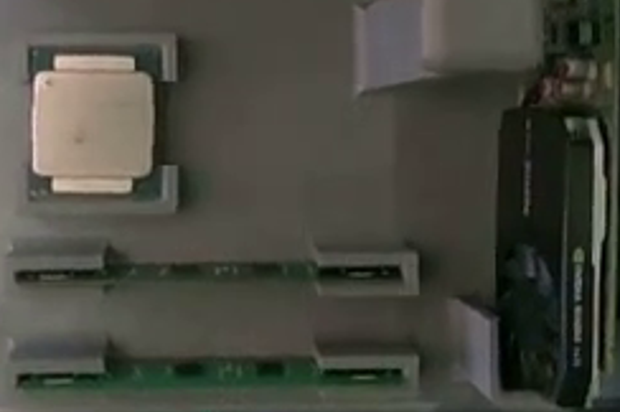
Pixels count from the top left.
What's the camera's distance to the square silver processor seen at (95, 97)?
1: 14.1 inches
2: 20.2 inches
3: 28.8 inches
1
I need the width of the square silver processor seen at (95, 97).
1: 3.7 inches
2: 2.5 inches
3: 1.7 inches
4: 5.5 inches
3
